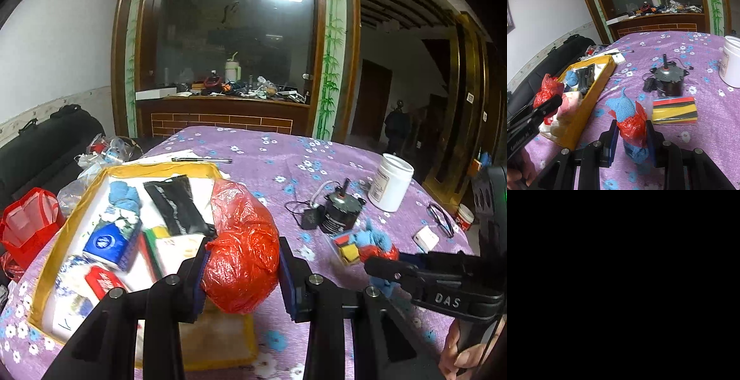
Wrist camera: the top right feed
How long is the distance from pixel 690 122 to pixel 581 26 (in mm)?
1941

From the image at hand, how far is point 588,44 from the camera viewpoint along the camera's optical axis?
4.515 feet

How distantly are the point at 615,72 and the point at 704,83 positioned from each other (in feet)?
0.875

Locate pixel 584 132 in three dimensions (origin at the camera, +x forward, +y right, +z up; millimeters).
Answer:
(218, -87, -82)

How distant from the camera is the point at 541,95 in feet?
0.455

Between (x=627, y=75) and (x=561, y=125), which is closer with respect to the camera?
(x=561, y=125)

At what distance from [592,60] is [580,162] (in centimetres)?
39.4

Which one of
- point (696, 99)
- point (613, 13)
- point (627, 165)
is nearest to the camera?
point (627, 165)

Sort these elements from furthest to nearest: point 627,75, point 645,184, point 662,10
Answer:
point 662,10 → point 627,75 → point 645,184

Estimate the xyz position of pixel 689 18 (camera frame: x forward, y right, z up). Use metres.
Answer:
(0.713, 0.633, 0.751)

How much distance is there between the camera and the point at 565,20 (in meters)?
1.198

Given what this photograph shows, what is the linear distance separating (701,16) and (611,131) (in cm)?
121.2

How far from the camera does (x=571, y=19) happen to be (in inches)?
49.50

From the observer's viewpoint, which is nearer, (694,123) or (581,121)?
(694,123)

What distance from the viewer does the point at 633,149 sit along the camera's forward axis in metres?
0.105

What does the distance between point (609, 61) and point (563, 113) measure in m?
0.208

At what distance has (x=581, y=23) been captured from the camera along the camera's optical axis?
1.427 m

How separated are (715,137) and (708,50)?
0.343m

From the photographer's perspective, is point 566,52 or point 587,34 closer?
point 566,52

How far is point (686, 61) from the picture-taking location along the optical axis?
282 millimetres

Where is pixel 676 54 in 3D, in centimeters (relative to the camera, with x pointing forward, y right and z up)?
(32.6, 18.4, 14.2)

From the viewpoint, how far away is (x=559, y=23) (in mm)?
1137

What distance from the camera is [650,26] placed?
3.280 feet
